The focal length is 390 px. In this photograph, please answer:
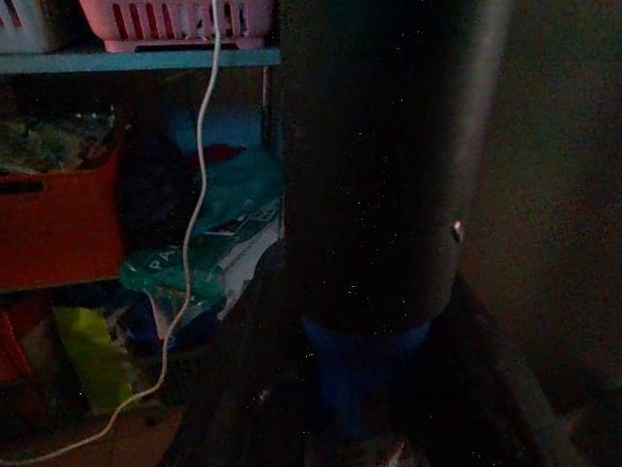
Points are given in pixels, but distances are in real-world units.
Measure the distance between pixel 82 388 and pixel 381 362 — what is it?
0.98 m

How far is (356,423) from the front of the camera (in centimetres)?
7.0

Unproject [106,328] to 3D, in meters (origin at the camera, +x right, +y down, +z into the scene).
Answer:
(-0.390, 0.186, 0.757)

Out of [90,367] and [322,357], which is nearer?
[322,357]

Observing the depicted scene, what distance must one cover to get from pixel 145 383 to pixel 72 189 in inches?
19.20

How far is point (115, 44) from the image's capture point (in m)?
0.50

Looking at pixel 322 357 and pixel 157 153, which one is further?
pixel 157 153

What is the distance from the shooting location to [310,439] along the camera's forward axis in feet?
0.24

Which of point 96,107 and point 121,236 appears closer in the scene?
point 121,236

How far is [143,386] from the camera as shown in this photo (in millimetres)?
855

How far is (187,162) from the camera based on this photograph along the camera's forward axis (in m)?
0.73

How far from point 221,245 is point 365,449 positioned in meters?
0.64

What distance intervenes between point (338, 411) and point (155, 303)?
0.75m

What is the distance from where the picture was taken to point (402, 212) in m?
0.05

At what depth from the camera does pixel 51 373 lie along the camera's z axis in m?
0.78

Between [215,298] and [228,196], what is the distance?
0.640 ft

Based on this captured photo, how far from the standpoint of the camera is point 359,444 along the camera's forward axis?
0.237 ft

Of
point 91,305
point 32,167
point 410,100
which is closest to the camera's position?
point 410,100

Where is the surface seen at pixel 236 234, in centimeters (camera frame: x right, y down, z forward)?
(-13.2, 0.7, 71.1)

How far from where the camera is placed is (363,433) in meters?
0.07

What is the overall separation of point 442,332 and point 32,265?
721mm

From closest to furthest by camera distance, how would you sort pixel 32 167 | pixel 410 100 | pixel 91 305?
pixel 410 100 → pixel 32 167 → pixel 91 305

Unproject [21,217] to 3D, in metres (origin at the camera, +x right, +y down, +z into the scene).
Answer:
(-0.413, -0.020, 0.566)
